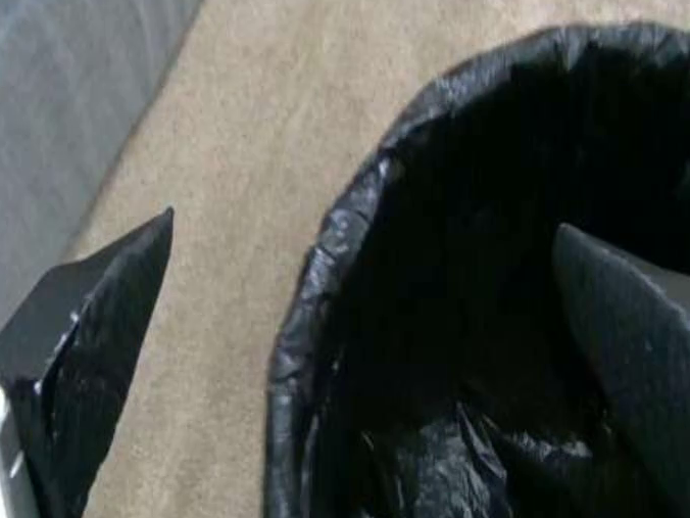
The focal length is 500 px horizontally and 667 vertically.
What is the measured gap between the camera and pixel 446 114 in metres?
0.194

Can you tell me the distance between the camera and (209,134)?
20.13 inches

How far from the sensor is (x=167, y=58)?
52.0cm

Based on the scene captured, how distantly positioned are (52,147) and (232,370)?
0.200m

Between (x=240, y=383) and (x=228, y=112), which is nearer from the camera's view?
(x=240, y=383)

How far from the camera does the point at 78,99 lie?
1.312 ft

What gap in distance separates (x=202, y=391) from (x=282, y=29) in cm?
32.3

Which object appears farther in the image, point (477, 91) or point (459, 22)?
point (459, 22)

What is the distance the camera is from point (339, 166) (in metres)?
0.507

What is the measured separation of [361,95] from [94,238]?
0.956 feet

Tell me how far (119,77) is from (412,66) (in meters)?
0.303

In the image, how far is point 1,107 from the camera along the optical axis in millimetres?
327

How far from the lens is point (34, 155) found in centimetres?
37.0

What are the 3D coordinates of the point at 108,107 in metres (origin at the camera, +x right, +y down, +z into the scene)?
(-0.216, -0.104, 0.444)

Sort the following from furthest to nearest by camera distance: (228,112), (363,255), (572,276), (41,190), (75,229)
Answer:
(228,112)
(75,229)
(41,190)
(363,255)
(572,276)

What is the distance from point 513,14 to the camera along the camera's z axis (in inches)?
22.88

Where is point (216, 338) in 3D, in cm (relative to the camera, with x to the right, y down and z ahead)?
(-11.4, 5.3, 43.9)

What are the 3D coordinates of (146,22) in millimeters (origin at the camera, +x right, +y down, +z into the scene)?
(-189, -168, 462)

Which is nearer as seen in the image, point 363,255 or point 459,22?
point 363,255

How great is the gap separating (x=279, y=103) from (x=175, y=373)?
0.237 meters

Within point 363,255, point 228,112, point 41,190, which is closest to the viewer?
point 363,255

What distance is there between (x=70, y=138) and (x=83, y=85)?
0.035 meters

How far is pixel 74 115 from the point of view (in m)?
0.400
